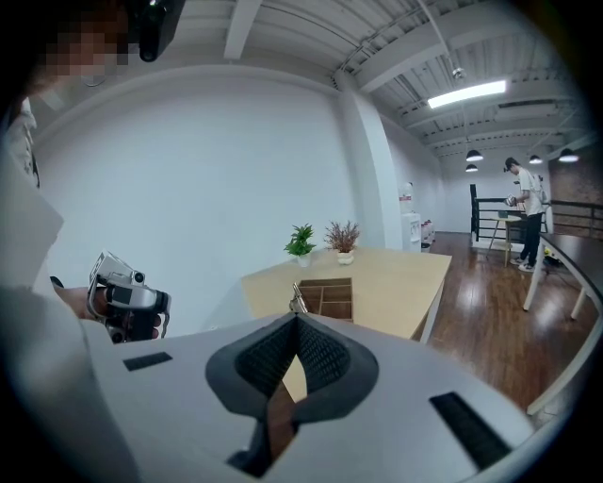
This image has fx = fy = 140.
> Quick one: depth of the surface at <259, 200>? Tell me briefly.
104.8 cm, roughly.
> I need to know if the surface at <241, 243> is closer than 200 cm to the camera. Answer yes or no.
yes
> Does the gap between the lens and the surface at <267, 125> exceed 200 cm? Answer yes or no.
no
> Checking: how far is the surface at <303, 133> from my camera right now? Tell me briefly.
116.9 cm or so.
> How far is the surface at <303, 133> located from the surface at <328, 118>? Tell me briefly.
It comes to 47.1 cm.
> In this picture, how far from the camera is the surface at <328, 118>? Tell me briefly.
128.9 cm or so.
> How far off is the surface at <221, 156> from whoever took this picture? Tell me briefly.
Somewhere near 88.0 cm.
